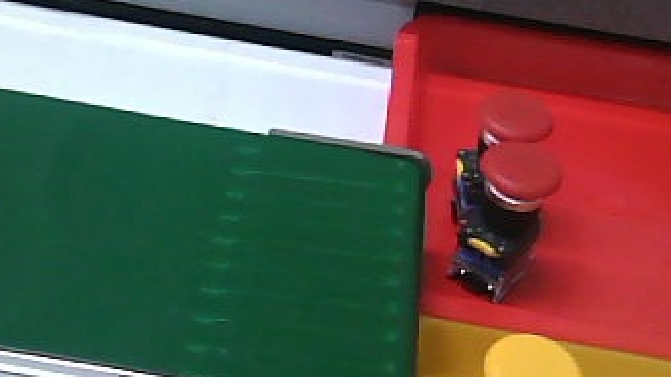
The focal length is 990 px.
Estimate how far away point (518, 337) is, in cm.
38.8
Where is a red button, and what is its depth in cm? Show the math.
Pixel: (516, 117)
Endpoints: (480, 115), (551, 115)
Size in pixels = 551 - 480 = 71 px
True size ≈ 3.5 cm
Distance from the camera = focal length · true size / size in pixels = 990 · 3.5 / 71 = 48.8 cm
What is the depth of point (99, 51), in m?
0.632
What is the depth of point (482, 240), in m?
0.479
